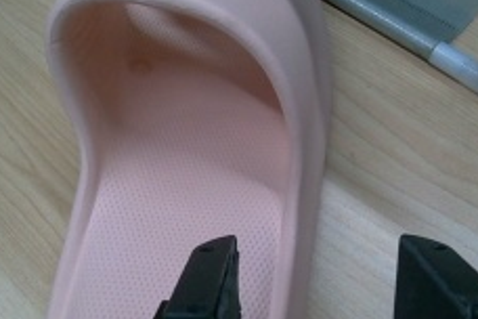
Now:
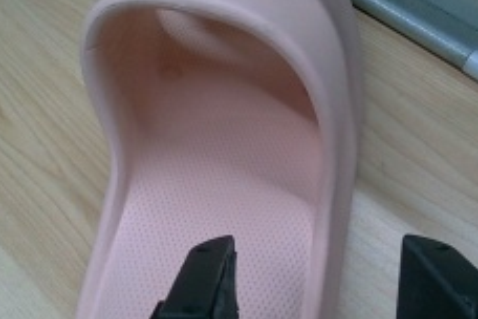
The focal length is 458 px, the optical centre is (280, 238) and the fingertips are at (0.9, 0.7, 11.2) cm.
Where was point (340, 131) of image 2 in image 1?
[306, 122]
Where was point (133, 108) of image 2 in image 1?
[102, 102]
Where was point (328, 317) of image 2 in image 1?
[298, 303]
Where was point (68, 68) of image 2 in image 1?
[38, 63]
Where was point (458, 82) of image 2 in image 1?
[424, 74]
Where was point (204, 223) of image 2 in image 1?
[175, 214]
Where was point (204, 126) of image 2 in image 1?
[174, 120]
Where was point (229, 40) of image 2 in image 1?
[196, 34]
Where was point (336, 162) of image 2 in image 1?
[302, 152]
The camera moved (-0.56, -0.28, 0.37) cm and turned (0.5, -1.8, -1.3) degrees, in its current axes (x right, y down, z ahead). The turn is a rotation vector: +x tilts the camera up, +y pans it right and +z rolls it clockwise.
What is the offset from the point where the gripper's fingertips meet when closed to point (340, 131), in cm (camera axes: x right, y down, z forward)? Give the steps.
Same point in image 1: (306, 122)
Lens distortion: small
With the camera's turn undone = (306, 122) rotated by (-0.5, 1.8, 1.3) degrees = (323, 127)
Parallax in x = 323 - 340 = -17 px
Pixels from centre = 323 - 280 = 43 px
Depth = (focal length * move right - pixels from centre * move ahead) / parallax = (458 * (-0.56) - 43 * 0.37) / (-17) = (-256.48 - 15.91) / (-17) = -272.39 / (-17) = 16.0 cm
Right of the camera = (x - centre x) * depth / focal length = (340 - 280) * 16.0 / 458 = 2.1 cm
Down from the camera = (y - centre y) * depth / focal length = (131 - 238) * 16.0 / 458 = -3.7 cm
Offset = (right, down, depth) - fingertips = (2.1, -3.7, 16.0) - (0.9, 0.7, 11.2) = (1.2, -4.4, 4.8) cm
Between the fingers? no
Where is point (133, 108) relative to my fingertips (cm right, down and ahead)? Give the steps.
Same point in image 1: (102, 102)
Lens distortion: small
With the camera's turn undone = (102, 102) rotated by (-0.5, 1.8, 1.3) degrees = (122, 104)
Parallax in x = 122 - 133 = -11 px
Pixels from centre = 122 - 280 = -158 px
Depth = (focal length * move right - pixels from centre * move ahead) / parallax = (458 * (-0.56) - (-158) * 0.37) / (-11) = (-256.48 - (-58.46)) / (-11) = -198.02 / (-11) = 18.0 cm
Right of the camera = (x - centre x) * depth / focal length = (133 - 280) * 18.0 / 458 = -5.8 cm
Down from the camera = (y - centre y) * depth / focal length = (108 - 238) * 18.0 / 458 = -5.1 cm
Offset = (right, down, depth) - fingertips = (-5.8, -5.1, 18.0) - (0.9, 0.7, 11.2) = (-6.7, -5.8, 6.8) cm
Between the fingers? no
